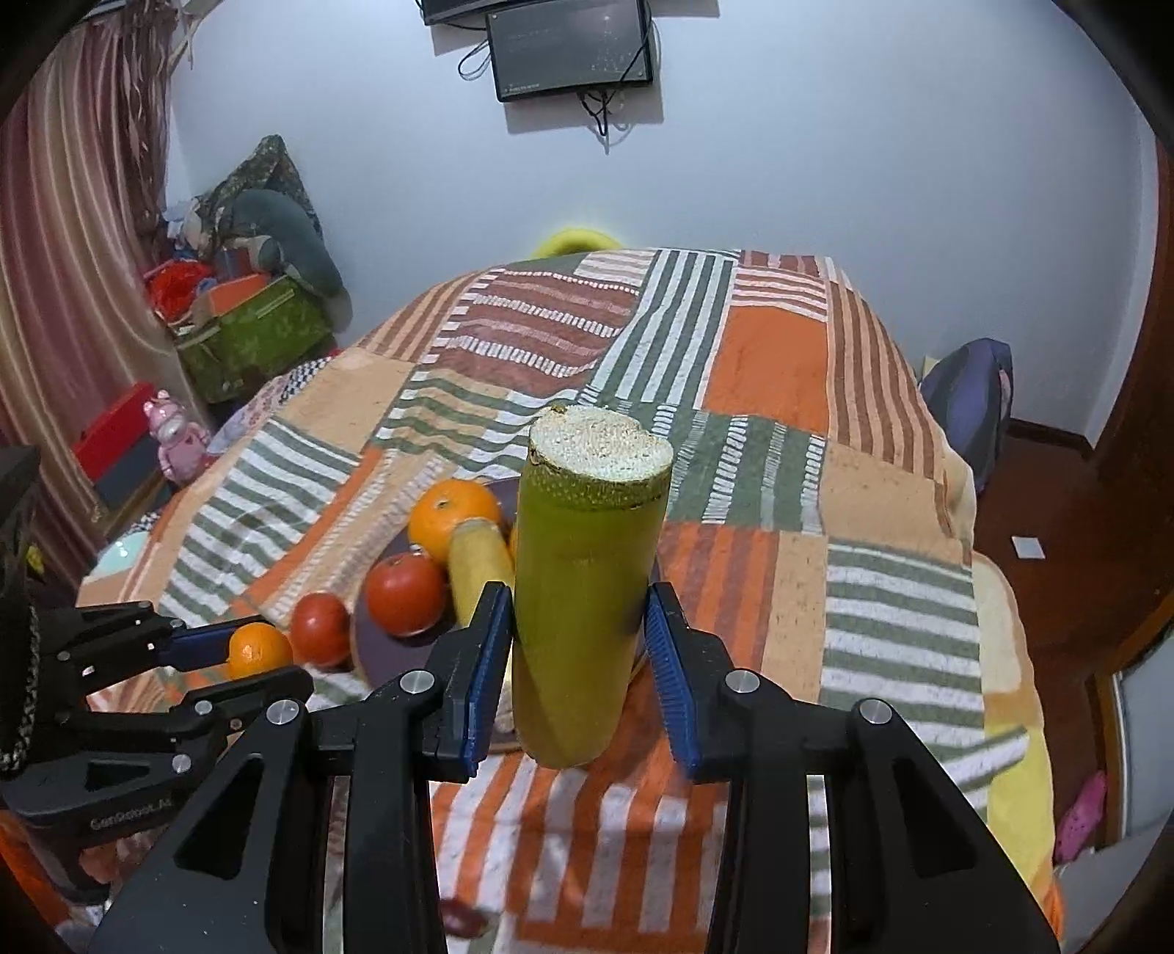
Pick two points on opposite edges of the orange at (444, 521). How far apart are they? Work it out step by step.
Real size ≈ 5.8 cm
Edge pixels: (415, 543), (488, 489)
Apparent size = √((488 − 415)² + (543 − 489)²) = 91 px
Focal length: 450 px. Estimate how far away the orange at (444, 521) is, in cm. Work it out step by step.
Depth = focal length × real size ÷ apparent size = 450 × 5.8 ÷ 91 = 28.7 cm
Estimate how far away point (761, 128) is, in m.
0.787
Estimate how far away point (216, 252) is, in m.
1.044
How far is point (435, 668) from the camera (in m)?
0.083
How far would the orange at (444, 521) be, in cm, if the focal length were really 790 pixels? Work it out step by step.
Depth = focal length × real size ÷ apparent size = 790 × 5.8 ÷ 91 = 50.4 cm
